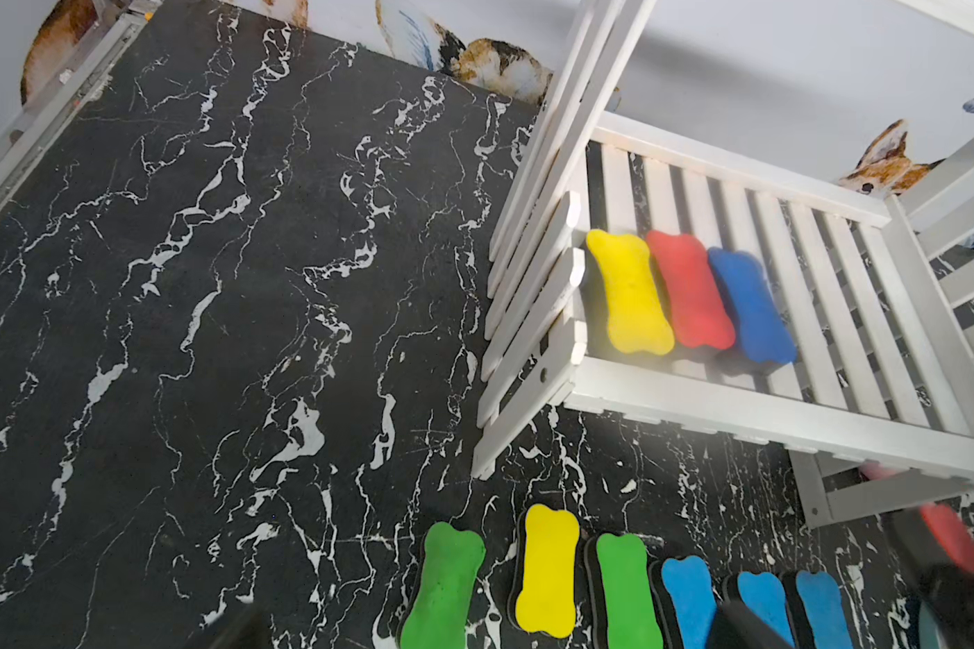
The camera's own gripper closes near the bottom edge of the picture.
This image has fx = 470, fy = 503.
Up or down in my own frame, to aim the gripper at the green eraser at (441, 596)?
Down
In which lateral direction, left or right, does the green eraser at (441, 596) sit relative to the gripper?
Left
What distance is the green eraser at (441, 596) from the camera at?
27.3 centimetres
